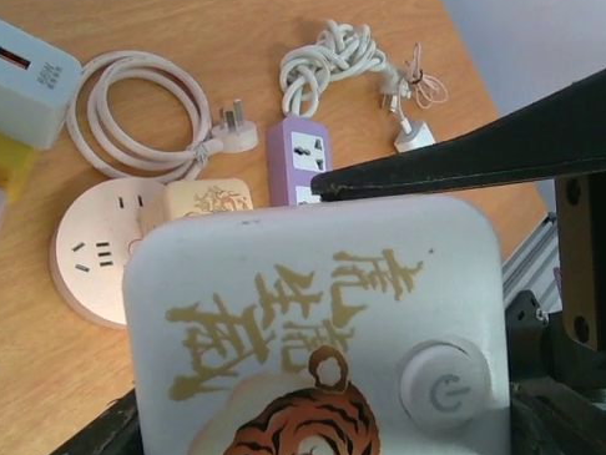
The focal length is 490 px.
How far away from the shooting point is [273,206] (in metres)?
0.424

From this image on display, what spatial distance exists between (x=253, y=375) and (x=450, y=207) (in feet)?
0.125

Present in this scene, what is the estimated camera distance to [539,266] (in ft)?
2.053

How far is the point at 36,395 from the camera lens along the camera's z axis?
0.988ft

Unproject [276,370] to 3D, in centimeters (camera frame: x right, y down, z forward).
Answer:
(-0.4, 2.0, 6.8)

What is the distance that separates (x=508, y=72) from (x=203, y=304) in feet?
2.408

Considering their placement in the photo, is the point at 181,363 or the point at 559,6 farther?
the point at 559,6

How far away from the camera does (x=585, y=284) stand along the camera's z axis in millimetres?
131

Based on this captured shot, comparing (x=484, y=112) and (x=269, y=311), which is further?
(x=484, y=112)

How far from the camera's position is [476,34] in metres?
0.697

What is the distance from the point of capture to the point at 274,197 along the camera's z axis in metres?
0.424

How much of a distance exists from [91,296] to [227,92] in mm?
215

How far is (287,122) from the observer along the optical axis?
1.387ft

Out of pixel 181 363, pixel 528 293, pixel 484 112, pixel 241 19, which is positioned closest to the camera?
pixel 181 363

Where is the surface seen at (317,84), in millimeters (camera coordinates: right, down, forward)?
(14, -133, 455)

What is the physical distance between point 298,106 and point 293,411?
1.358 ft

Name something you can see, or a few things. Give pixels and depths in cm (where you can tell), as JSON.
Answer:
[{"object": "white cable coil", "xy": [141, 110]}, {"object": "grey-blue charger", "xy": [3, 71], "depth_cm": 20.9}]

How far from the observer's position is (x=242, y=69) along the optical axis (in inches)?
17.68
